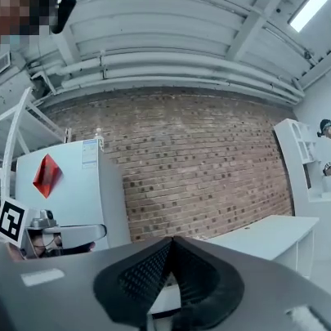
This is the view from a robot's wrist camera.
1. Tell me the distance from the viewpoint to the spot at (155, 196).
A: 6454 millimeters
B: 1943 millimeters
C: 3541 millimeters
D: 1066 millimeters
D: 1066 millimeters
2. In terms of distance to the camera, which is greater: the desk at pixel (270, 235) or the spot at (219, 187)?
A: the spot at (219, 187)
B: the desk at pixel (270, 235)
A: the spot at (219, 187)
3. Estimate the camera's range to the spot at (168, 142).
A: 1222 millimeters
B: 256 millimeters
C: 559 millimeters
A: 1222 millimeters
4. What distance is the spot at (184, 163) from the camera at?
A: 1179 millimeters
B: 1999 millimeters
A: 1179 millimeters
